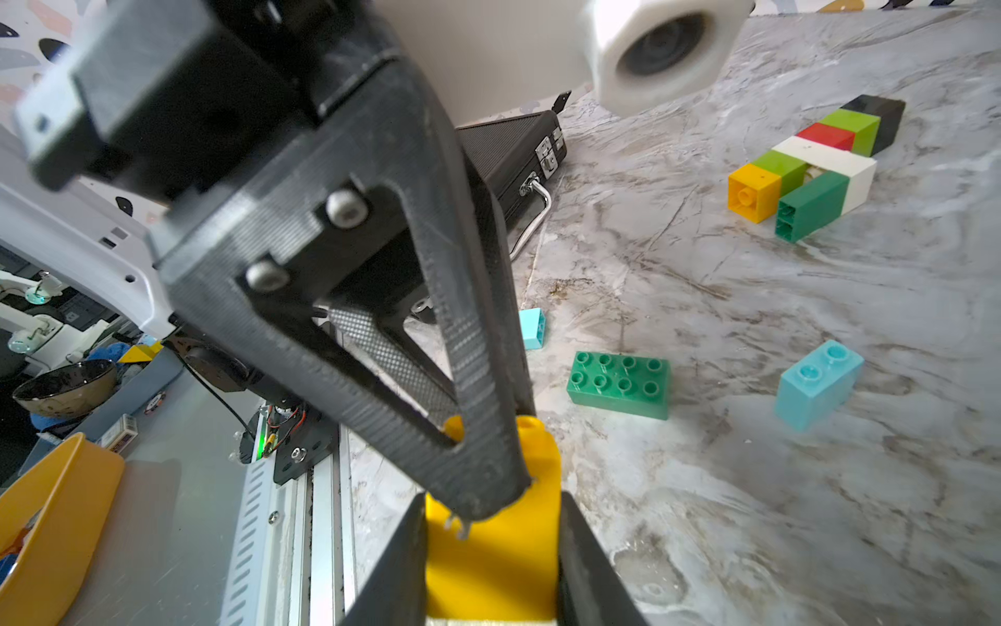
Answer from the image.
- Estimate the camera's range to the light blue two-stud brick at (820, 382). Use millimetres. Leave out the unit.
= 172
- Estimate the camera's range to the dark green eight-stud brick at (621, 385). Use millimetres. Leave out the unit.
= 236
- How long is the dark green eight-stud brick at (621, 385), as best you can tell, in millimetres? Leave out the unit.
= 64
